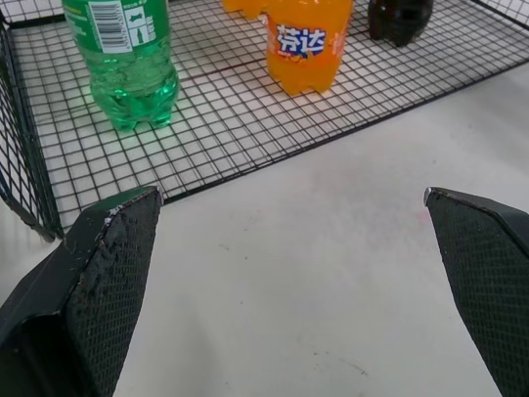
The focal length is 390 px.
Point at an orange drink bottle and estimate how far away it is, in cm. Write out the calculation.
Location: (310, 4)
Endpoints: (268, 6), (349, 17)
Size in pixels = √((349 − 268)² + (17 − 6)²) = 82 px
Physical size ≈ 5.7 cm
Depth = focal length × physical size / size in pixels = 390 × 5.7 / 82 = 27.1 cm
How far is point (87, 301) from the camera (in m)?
0.062
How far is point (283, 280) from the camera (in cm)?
20.0
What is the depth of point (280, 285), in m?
0.198
